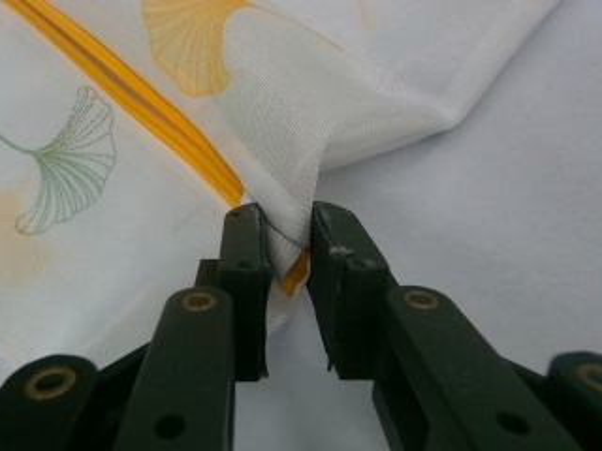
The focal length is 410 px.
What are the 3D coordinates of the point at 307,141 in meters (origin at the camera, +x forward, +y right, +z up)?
(0.108, 0.001, 0.022)

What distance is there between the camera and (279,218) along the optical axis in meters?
0.103

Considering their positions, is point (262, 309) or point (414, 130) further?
point (414, 130)

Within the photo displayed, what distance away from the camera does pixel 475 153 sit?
12.4 centimetres

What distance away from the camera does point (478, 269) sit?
0.382 feet

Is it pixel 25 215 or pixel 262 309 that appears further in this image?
pixel 25 215

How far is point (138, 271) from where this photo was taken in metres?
0.119

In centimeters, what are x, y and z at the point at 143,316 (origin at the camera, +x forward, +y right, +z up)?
(11.2, -4.4, -2.6)

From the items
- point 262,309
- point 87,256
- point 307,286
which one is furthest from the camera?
point 87,256

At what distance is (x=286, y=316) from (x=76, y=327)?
67 millimetres

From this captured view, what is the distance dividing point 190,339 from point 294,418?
0.066m

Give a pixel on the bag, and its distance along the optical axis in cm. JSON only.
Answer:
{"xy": [354, 104], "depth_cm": 11.1}

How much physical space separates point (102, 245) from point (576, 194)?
0.139 metres

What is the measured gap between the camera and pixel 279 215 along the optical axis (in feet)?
0.337

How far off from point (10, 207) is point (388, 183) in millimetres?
137

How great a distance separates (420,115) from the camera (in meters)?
0.107

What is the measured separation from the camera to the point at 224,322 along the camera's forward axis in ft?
0.208

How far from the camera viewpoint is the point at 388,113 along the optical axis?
10.6 centimetres
